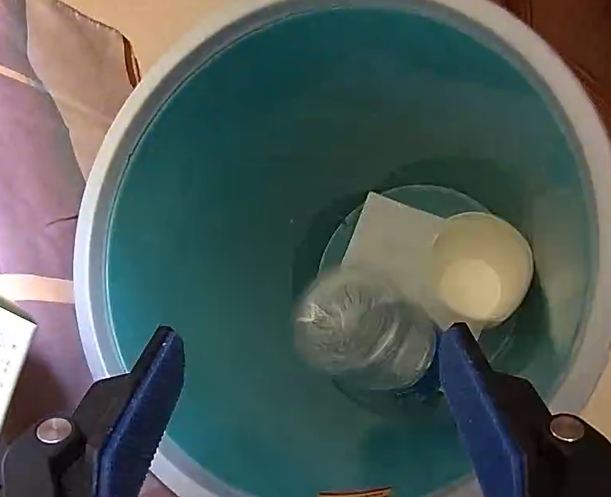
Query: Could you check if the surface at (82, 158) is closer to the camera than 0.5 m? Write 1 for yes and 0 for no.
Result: 1
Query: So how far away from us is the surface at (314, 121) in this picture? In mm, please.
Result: 273
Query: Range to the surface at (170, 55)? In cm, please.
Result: 21.7
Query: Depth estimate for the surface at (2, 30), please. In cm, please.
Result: 34.7
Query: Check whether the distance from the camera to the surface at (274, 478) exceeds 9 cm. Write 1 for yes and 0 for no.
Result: 1
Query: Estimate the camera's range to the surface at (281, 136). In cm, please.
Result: 27.8
